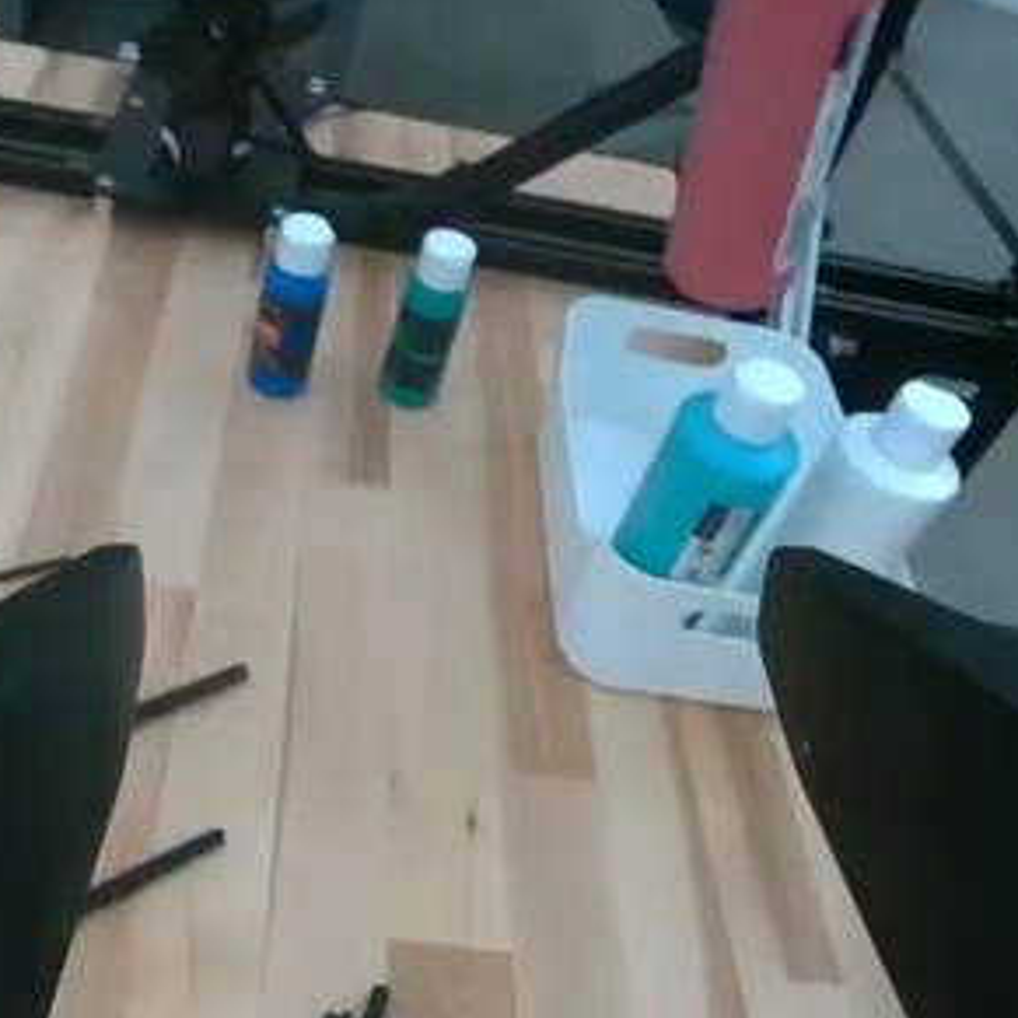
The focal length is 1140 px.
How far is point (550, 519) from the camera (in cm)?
56.0
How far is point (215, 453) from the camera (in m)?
0.570
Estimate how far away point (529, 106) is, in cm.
268.6
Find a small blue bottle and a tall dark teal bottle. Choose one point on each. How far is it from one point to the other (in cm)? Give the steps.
Small blue bottle: pixel (729, 456), depth: about 42.3 cm
Tall dark teal bottle: pixel (432, 302), depth: about 58.1 cm
Gap across the image: about 12.5 cm
Depth gap = 58.1 - 42.3 = 15.8 cm
Total distance = sqrt(gap across the image^2 + depth gap^2) = sqrt(12.5^2 + 15.8^2) = 20.1 cm
